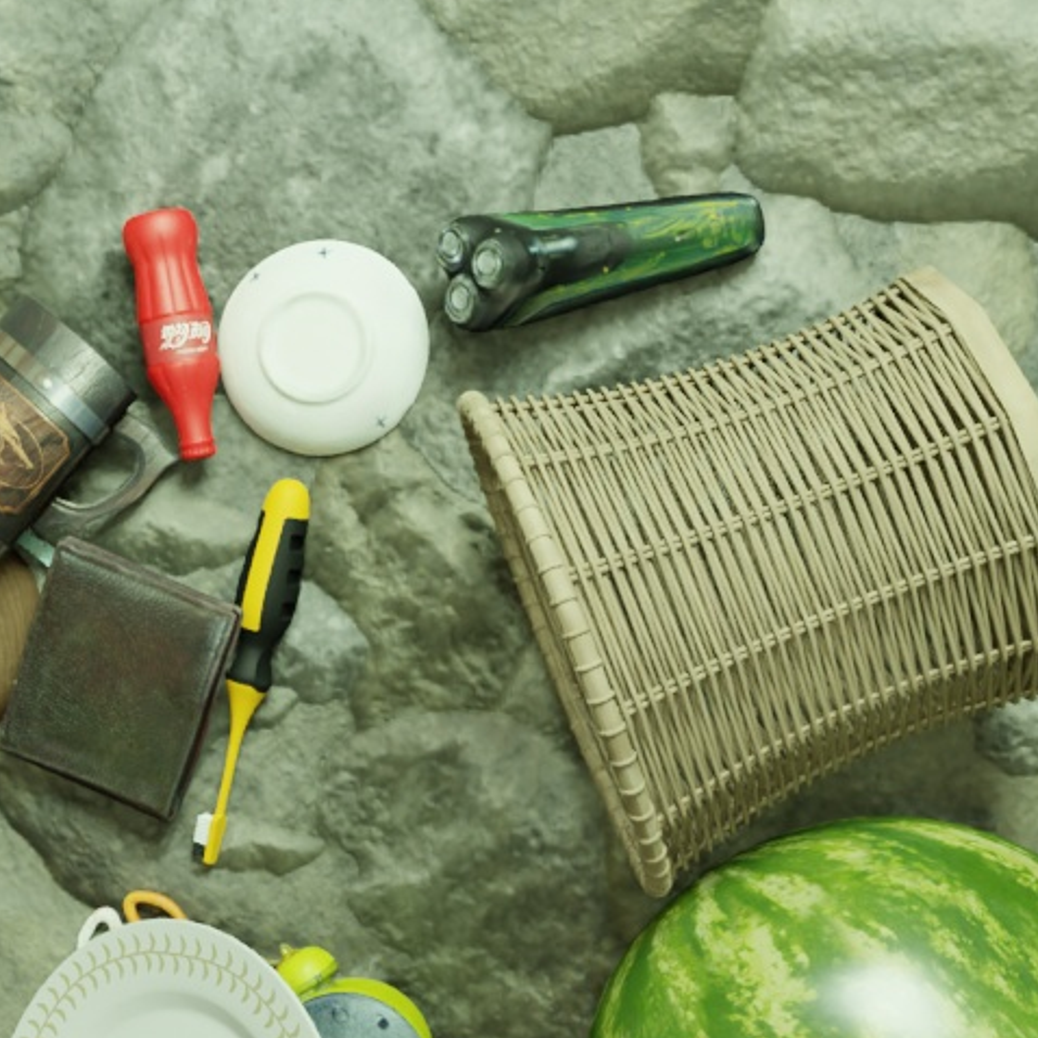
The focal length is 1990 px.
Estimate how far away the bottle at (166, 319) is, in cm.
96.8
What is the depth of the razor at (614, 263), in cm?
91.3
